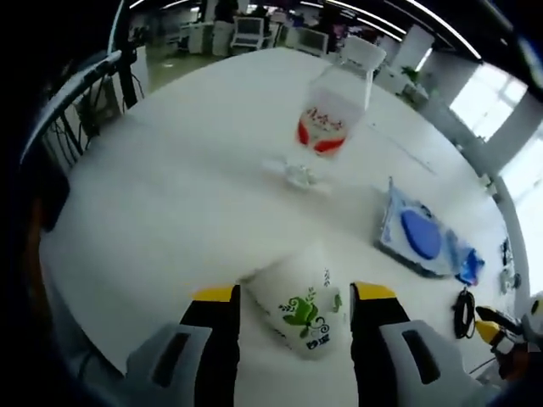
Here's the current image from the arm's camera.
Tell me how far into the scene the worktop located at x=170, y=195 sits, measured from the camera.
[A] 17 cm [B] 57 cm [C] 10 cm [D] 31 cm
[A]
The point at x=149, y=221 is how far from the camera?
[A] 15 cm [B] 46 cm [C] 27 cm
[A]
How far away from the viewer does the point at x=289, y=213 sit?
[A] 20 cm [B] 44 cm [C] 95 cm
[A]
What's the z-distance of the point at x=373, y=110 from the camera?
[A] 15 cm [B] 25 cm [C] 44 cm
[C]
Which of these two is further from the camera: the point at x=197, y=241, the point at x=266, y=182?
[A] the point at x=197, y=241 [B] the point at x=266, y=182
[B]
